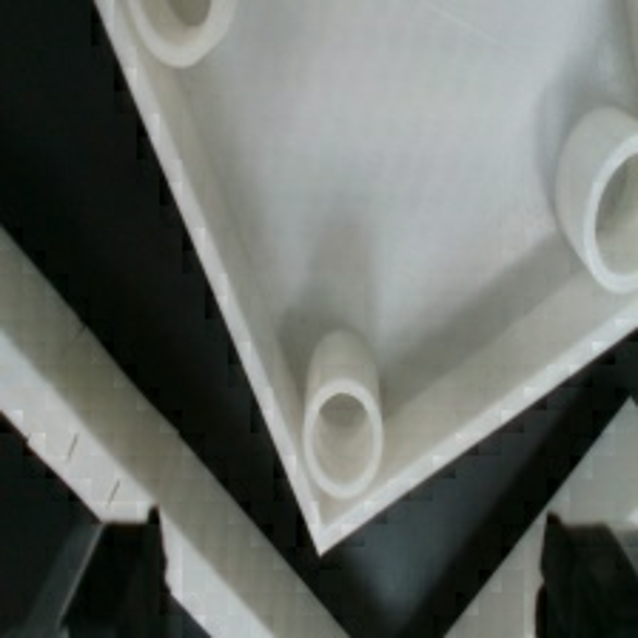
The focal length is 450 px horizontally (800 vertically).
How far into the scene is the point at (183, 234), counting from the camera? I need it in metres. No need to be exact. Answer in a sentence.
The camera is separated from the point at (183, 234) by 0.19 m.
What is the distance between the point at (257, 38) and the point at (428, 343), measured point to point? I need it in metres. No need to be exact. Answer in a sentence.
The segment joining the point at (257, 38) and the point at (428, 343) has a length of 0.10 m.
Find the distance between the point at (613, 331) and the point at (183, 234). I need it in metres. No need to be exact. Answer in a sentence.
In the real scene, the point at (613, 331) and the point at (183, 234) are separated by 0.17 m, point to point.
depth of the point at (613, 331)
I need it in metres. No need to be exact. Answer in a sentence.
The point at (613, 331) has a depth from the camera of 0.16 m.
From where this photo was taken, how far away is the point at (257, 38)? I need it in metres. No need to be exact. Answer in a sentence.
The image puts the point at (257, 38) at a depth of 0.17 m.
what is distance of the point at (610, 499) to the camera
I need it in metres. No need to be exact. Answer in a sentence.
From the viewpoint of this photo, the point at (610, 499) is 0.19 m away.
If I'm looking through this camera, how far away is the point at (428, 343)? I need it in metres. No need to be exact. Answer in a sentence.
Judging by eye, the point at (428, 343) is 0.20 m from the camera.
